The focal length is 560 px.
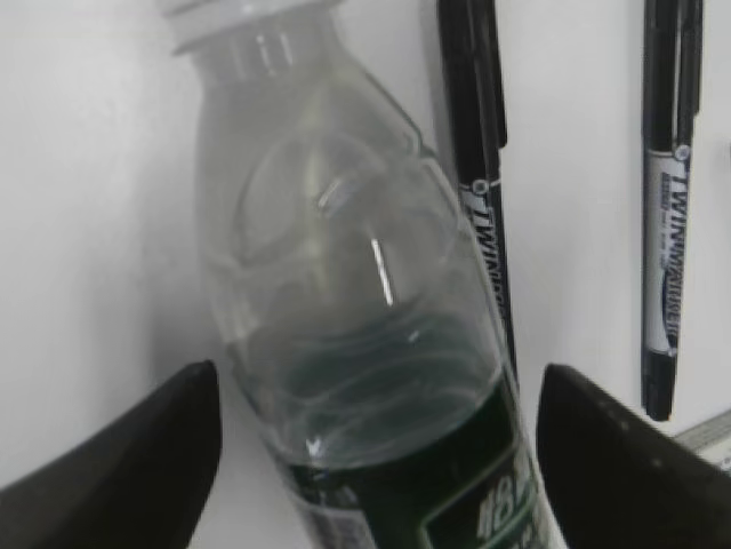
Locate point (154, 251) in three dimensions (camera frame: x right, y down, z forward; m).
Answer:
(-0.051, -0.001, 0.137)

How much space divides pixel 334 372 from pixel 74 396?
0.079m

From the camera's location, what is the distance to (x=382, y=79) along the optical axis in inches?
5.24

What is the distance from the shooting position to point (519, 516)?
0.401ft

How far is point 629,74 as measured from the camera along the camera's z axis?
0.478 feet

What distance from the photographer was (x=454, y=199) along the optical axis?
14.6cm

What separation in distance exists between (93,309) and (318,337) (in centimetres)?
6.5

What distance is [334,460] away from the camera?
10.8 cm

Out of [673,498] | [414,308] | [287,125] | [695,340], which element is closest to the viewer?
[673,498]

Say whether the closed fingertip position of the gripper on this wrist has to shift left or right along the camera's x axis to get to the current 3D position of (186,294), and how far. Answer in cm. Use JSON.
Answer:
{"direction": "left", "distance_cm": 4.8}

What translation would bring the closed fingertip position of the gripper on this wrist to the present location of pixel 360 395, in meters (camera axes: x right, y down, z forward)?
(-0.004, -0.009, -0.012)

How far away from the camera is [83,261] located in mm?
134

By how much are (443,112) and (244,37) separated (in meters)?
0.050

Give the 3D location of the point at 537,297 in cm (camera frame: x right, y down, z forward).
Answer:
(5.0, 1.3, 16.4)

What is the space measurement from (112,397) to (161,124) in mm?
73

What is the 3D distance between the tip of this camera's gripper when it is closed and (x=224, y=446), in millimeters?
62

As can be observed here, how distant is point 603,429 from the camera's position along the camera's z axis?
9.1 cm

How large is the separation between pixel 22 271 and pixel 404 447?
97mm

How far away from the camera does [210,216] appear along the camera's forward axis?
0.135 meters

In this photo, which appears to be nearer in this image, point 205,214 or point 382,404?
point 382,404

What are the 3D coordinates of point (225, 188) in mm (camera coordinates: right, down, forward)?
(-33, -16, 134)

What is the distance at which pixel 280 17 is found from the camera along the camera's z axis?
0.124 m

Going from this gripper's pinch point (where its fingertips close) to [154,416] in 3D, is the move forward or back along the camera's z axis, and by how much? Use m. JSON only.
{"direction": "back", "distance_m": 0.027}

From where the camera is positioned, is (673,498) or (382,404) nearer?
(673,498)

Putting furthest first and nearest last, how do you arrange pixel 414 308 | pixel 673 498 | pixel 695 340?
pixel 695 340 → pixel 414 308 → pixel 673 498

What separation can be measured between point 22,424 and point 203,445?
6.8 centimetres

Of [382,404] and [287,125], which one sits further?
[287,125]
